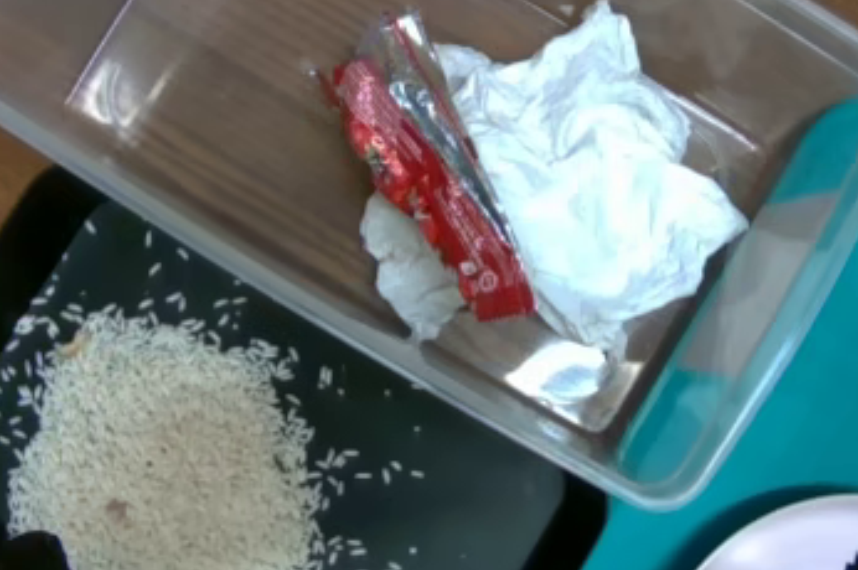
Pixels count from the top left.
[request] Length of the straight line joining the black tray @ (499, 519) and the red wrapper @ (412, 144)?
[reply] approx. 17.0 cm
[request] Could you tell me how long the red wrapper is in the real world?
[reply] approx. 12.3 cm
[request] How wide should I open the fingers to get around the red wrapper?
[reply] approx. 4.1 cm
